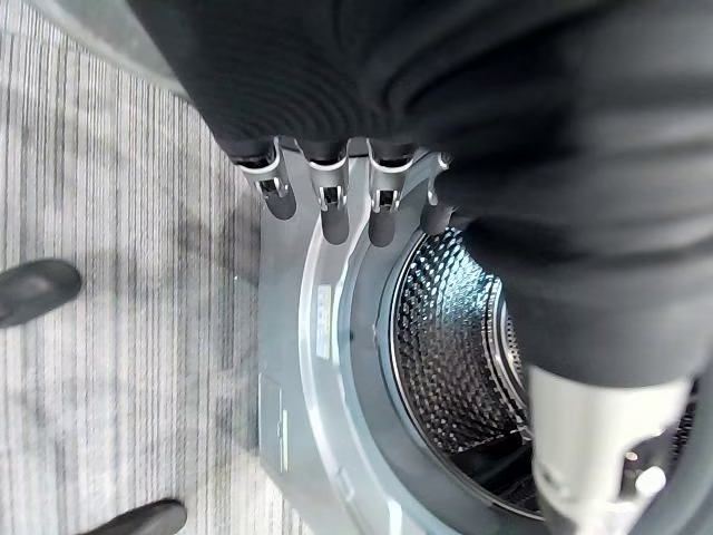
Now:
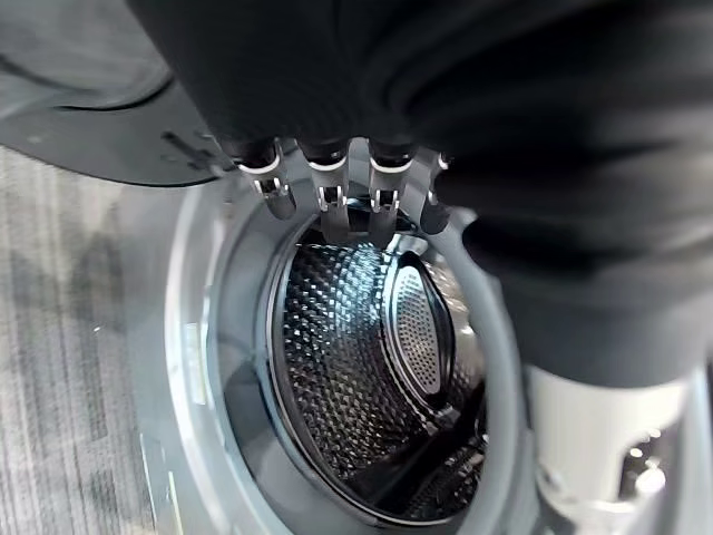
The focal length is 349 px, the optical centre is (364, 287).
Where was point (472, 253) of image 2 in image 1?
on the gripper
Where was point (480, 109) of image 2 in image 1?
on the gripper
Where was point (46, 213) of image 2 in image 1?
[208, 172]
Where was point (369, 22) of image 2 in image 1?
on the gripper
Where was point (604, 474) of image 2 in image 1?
on the gripper
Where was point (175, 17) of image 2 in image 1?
on the gripper
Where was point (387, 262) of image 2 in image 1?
hidden
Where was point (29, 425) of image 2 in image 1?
[178, 347]
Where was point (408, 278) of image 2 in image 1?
hidden
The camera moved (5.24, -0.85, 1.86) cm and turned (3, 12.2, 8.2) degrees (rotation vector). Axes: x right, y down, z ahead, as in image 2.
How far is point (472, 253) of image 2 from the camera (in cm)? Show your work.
Same point in image 1: it moves with the camera, so can't triangulate
Depth by eye ≈ 8.0 cm
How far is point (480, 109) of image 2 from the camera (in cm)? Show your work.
Same point in image 1: it moves with the camera, so can't triangulate
Depth by eye ≈ 5.5 cm
